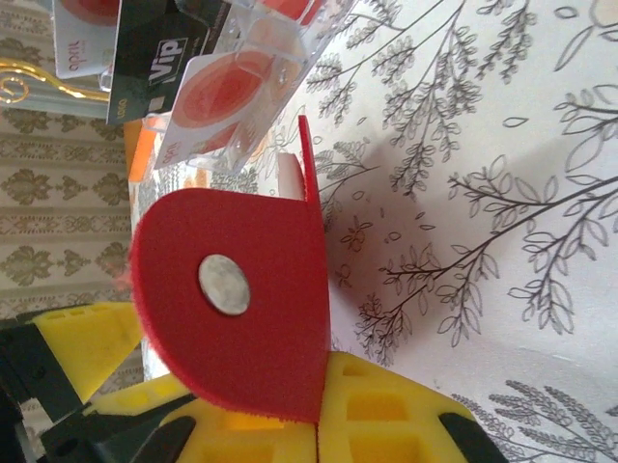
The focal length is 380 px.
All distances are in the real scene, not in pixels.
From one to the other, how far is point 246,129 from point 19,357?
6.74 inches

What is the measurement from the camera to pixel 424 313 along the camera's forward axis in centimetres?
11.6

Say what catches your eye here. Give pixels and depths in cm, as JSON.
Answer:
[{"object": "black card", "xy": [159, 58], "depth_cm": 17.7}, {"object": "red blotch", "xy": [216, 96], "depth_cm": 18.0}]

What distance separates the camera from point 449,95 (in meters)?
0.107

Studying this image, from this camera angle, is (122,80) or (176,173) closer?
(122,80)

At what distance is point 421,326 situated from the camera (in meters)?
0.118

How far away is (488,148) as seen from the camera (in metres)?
0.097

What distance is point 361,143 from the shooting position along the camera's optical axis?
0.139m

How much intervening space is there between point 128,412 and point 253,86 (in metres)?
0.154

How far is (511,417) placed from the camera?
3.69 inches

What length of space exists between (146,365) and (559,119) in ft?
2.015

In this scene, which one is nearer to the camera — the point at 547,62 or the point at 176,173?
the point at 547,62

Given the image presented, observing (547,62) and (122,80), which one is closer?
(547,62)

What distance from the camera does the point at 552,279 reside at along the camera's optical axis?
8.5 centimetres

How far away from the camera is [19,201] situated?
0.642 meters

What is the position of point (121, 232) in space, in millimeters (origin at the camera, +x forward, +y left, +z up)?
(710, 361, -3)

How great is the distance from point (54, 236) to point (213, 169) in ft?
1.748

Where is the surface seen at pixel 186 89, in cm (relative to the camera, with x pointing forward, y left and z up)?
(16.0, 5.3, 6.1)
